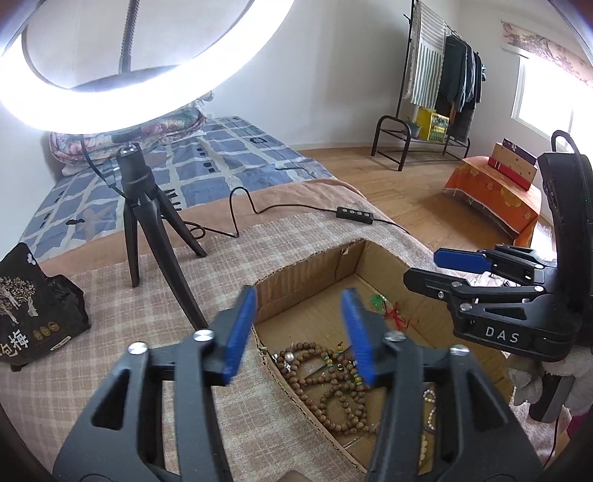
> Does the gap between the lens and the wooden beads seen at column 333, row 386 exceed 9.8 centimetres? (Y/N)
Y
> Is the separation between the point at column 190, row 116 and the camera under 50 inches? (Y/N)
Y
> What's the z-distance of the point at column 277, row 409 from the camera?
16.3 centimetres
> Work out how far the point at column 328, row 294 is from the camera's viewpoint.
26.9 centimetres
